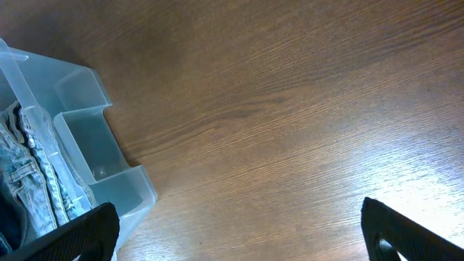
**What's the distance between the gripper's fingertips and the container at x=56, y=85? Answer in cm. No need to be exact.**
39 centimeters

